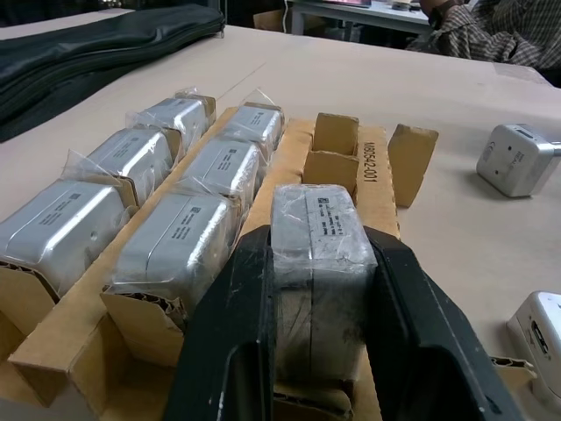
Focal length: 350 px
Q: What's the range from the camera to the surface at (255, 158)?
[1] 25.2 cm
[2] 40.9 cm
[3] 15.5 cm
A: 3
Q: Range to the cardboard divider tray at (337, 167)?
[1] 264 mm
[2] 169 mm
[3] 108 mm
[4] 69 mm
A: 2
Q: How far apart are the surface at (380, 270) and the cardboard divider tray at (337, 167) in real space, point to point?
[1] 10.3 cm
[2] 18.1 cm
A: 1
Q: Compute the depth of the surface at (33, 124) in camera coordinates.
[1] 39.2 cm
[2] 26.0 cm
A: 2
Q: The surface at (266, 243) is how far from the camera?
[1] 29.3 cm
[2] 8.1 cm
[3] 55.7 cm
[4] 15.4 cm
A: 2
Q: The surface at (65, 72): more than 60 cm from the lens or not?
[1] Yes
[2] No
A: 2
